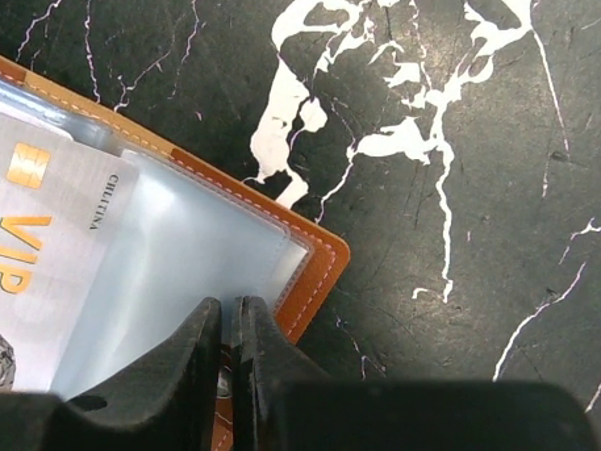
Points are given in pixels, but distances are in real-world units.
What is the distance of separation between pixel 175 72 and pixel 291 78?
0.031 m

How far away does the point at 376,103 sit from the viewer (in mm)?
138

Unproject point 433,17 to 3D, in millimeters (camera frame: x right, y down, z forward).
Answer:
(33, -51, 133)

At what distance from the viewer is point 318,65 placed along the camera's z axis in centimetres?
13.7

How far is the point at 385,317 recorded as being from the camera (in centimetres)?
15.3

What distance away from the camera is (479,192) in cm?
14.3

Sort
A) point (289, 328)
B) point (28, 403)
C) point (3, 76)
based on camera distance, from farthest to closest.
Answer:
point (289, 328) → point (3, 76) → point (28, 403)

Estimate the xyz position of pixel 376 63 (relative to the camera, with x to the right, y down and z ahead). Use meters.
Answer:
(0.019, -0.041, 0.136)

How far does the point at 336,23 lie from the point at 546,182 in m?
0.069

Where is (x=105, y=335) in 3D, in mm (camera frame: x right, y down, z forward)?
(-58, 33, 149)

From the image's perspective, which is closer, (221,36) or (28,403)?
(28,403)

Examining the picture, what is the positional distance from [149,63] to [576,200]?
11.9 centimetres

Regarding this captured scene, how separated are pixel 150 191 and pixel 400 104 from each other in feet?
0.230

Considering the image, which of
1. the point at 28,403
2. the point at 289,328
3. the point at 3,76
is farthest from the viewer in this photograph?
the point at 289,328

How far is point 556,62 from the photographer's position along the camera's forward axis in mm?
134

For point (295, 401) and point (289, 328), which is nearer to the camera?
point (295, 401)

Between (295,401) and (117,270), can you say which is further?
(117,270)

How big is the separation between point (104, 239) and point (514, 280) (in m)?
0.115

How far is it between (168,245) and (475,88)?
0.091 metres

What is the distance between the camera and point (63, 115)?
0.423 ft

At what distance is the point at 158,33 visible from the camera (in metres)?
0.136

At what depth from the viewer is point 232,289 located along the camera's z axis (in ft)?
0.480

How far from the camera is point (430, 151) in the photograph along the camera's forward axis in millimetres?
141
